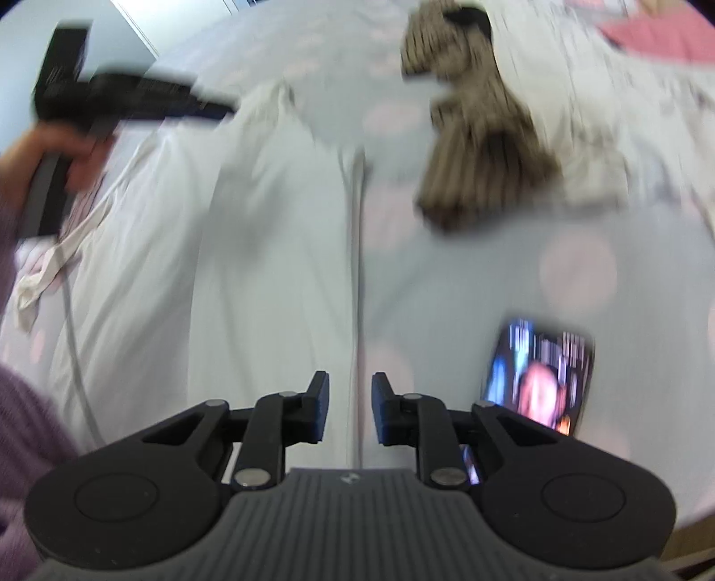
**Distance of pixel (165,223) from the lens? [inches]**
Approximately 17 inches.

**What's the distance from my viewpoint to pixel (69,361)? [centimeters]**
Approximately 39 centimeters.

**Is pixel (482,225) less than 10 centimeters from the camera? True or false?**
False

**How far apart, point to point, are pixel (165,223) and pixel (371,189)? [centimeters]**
Somewhere around 31 centimeters.

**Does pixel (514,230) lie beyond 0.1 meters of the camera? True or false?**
True

